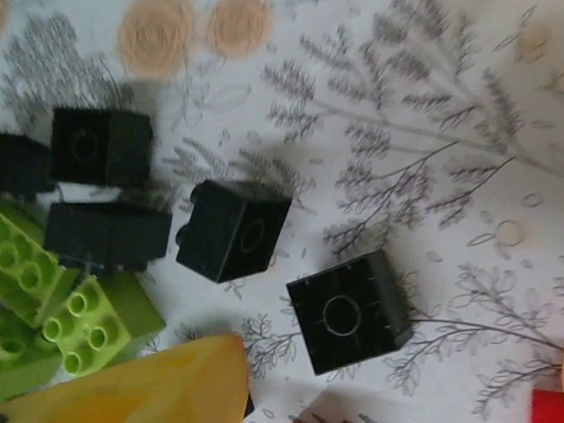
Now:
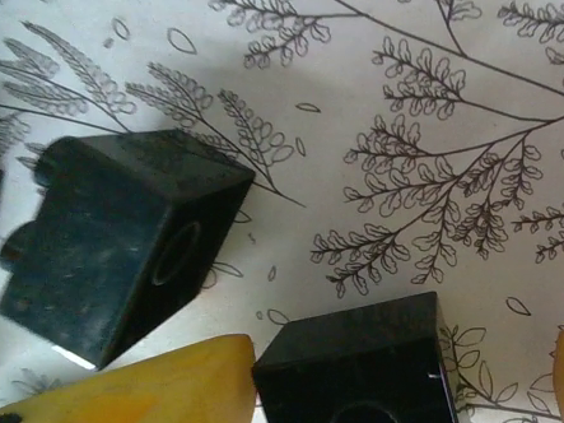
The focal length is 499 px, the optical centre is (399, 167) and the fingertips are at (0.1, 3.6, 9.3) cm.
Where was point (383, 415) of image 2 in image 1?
[349, 303]
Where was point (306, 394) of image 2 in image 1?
[311, 295]
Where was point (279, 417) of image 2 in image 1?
[300, 310]
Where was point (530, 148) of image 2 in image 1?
[427, 167]
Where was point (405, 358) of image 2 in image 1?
[357, 272]
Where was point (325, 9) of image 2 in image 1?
[319, 112]
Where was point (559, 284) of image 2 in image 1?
[454, 241]
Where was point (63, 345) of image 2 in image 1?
[202, 273]
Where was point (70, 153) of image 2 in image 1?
[203, 186]
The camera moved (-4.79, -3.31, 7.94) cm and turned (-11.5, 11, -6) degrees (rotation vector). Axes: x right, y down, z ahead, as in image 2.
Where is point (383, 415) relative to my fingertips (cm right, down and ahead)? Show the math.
In image 1: (349, 303)
Lens distortion: small
Corrected for the turn = (349, 303) rotated by (11.5, -11, 6) degrees = (243, 192)
Disparity in y = 192 - 415 = -223 px
Pixels from centre = 192 - 167 = 25 px
Depth = (focal length · move down - pixels from centre · move ahead) / disparity = (499 · (-3.31) - 25 · 7.94) / (-223) = (-1651.69 - 198.5) / (-223) = -1850.19 / (-223) = 8.3 cm
Right of the camera = (x - centre x) · depth / focal length = (383 - 399) · 8.3 / 499 = -0.3 cm
Down from the camera = (y - centre y) · depth / focal length = (415 - 167) · 8.3 / 499 = 4.1 cm
From the fingertips = (right, down, depth) - fingertips = (-0.3, 4.1, 8.3) - (0.1, 3.6, 9.3) = (-0.4, 0.5, -1.0) cm
Between the fingers? yes
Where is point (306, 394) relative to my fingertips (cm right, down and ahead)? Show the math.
In image 1: (311, 295)
Lens distortion: small
Corrected for the turn = (311, 295) rotated by (11.5, -11, 6) degrees = (203, 181)
Disparity in y = 181 - 394 = -213 px
Pixels from centre = 181 - 167 = 14 px
Depth = (focal length · move down - pixels from centre · move ahead) / disparity = (499 · (-3.31) - 14 · 7.94) / (-213) = (-1651.69 - 111.16) / (-213) = -1762.85 / (-213) = 8.3 cm
Right of the camera = (x - centre x) · depth / focal length = (306 - 399) · 8.3 / 499 = -1.5 cm
Down from the camera = (y - centre y) · depth / focal length = (394 - 167) · 8.3 / 499 = 3.8 cm
From the fingertips = (right, down, depth) - fingertips = (-1.5, 3.8, 8.3) - (0.1, 3.6, 9.3) = (-1.6, 0.2, -1.0) cm
Between the fingers? yes
